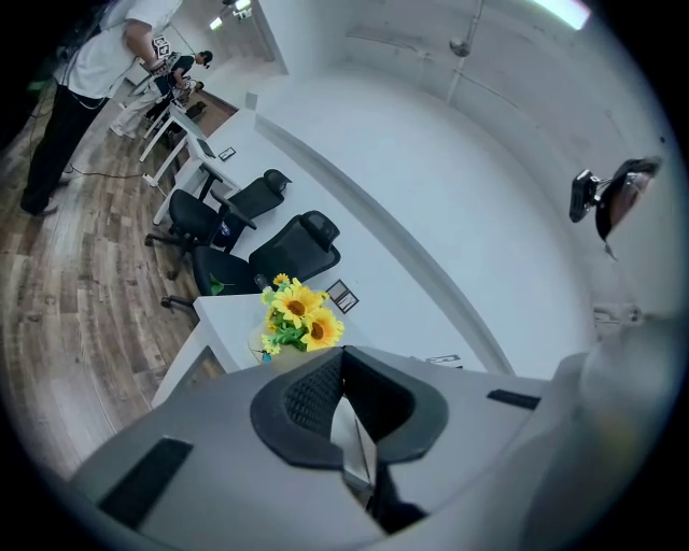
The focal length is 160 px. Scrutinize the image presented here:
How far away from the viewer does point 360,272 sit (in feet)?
3.967

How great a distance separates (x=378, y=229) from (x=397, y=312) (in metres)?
0.644

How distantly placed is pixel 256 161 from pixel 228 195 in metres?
0.499

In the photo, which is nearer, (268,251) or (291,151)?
(268,251)

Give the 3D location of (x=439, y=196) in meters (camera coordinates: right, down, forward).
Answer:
(0.722, -0.573, 1.051)

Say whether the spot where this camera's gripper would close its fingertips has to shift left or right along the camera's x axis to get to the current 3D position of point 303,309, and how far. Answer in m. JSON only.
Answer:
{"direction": "left", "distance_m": 0.084}

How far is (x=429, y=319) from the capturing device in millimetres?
1110

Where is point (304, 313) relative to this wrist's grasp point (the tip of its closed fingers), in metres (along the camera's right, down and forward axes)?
(-0.080, 0.022, 0.178)

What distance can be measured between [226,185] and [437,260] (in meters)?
1.946

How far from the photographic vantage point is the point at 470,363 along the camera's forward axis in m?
1.021

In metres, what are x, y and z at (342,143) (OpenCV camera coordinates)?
(-0.005, -1.113, 1.185)

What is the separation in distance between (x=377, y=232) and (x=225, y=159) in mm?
2056

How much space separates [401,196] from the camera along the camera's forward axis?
3.564 feet

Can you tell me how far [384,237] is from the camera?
1.197m

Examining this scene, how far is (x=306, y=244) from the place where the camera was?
3.712 feet

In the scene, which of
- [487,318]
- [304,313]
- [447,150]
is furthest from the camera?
[447,150]

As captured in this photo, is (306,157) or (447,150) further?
(306,157)

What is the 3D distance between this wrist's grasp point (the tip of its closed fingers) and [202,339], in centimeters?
36.8

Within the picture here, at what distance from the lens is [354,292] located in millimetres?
1206

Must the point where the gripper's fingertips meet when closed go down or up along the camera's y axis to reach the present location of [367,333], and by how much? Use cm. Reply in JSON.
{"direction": "down", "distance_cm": 40.4}

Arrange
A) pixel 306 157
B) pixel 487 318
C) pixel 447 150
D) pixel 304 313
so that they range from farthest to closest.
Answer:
1. pixel 306 157
2. pixel 447 150
3. pixel 487 318
4. pixel 304 313

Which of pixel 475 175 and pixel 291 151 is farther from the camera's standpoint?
pixel 291 151

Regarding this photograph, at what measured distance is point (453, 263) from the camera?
3.289ft

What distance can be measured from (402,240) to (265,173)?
1.347 m

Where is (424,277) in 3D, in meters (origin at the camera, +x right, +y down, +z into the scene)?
(0.604, 0.035, 1.134)

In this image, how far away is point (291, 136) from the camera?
50.63 inches

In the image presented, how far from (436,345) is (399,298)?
0.480 metres
